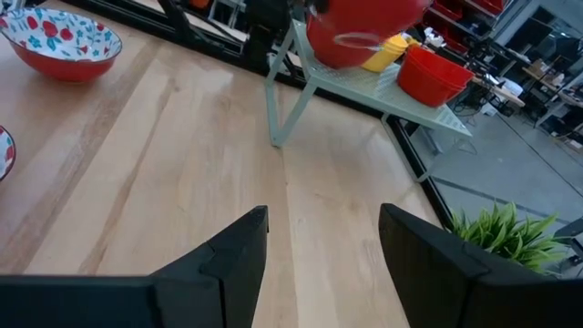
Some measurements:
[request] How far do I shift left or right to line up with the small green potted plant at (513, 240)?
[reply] 22.3 centimetres to the right
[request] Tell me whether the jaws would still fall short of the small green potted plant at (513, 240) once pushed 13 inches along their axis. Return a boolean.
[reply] False
